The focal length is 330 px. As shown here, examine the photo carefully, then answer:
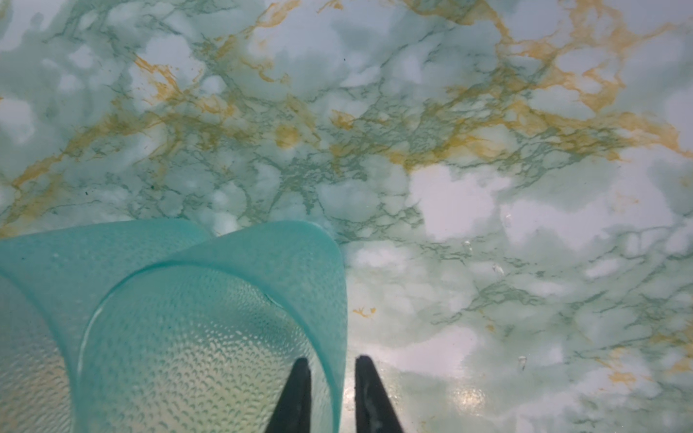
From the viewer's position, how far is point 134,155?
0.668 feet

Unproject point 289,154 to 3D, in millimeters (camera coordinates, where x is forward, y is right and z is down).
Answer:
(194, -34, -36)

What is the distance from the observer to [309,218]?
200mm

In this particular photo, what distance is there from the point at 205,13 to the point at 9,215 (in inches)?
7.65

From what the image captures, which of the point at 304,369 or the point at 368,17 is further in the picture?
the point at 368,17

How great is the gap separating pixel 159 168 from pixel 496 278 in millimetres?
216

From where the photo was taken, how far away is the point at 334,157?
192 millimetres

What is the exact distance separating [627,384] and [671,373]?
0.076ft

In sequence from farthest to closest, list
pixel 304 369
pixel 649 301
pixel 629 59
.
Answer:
pixel 649 301, pixel 629 59, pixel 304 369

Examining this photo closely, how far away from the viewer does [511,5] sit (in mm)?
170

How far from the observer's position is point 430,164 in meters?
0.188

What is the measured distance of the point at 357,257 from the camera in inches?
7.90

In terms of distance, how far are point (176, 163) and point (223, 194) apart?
0.037 meters

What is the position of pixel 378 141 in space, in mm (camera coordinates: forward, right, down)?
(188, 19, -41)

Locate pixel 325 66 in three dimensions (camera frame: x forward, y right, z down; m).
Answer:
(0.183, -0.012, -0.082)

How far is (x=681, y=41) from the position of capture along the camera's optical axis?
0.166 m

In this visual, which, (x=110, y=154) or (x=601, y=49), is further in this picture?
(x=110, y=154)

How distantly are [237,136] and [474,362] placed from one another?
19.1cm

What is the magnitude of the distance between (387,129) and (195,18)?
133 millimetres

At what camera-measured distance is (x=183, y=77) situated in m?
0.192

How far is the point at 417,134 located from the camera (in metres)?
0.186

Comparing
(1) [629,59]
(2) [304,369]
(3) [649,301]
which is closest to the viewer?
(2) [304,369]

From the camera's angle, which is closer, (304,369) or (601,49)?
(304,369)
